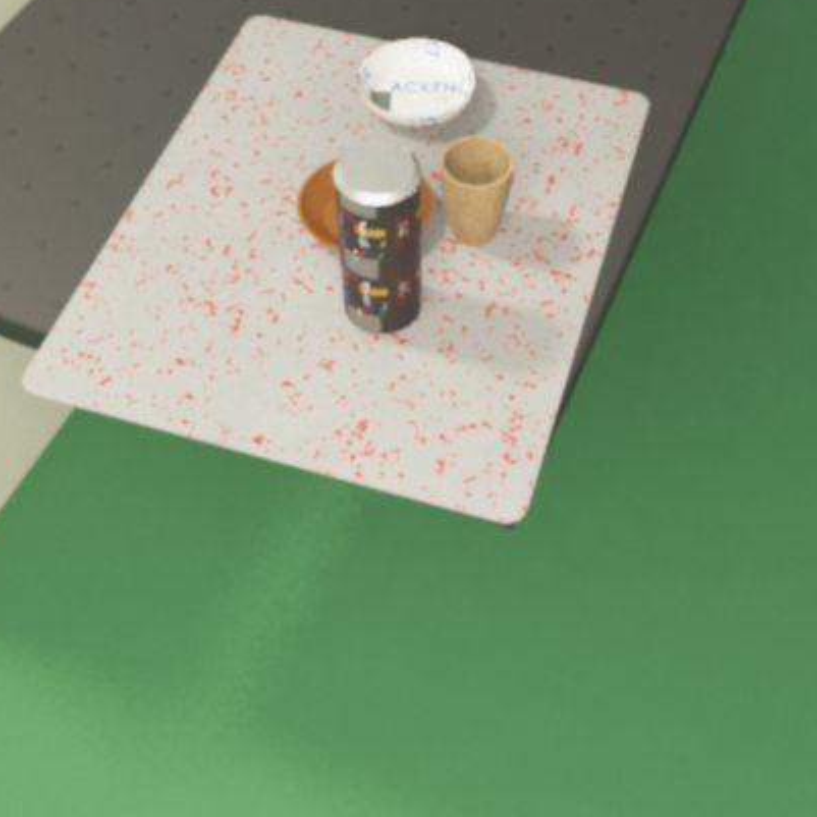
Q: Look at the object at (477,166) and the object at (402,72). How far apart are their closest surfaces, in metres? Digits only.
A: 0.076
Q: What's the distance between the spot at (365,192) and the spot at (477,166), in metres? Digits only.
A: 0.161
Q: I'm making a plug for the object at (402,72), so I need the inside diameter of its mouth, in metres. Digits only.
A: 0.088
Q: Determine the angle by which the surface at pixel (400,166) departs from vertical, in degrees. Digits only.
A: 89
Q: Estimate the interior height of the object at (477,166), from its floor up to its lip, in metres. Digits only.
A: 0.062
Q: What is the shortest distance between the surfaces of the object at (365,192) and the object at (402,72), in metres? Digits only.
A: 0.138
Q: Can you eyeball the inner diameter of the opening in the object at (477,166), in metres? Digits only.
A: 0.045
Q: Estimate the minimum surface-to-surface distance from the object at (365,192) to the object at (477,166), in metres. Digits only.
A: 0.044
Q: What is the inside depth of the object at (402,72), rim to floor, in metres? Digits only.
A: 0.018
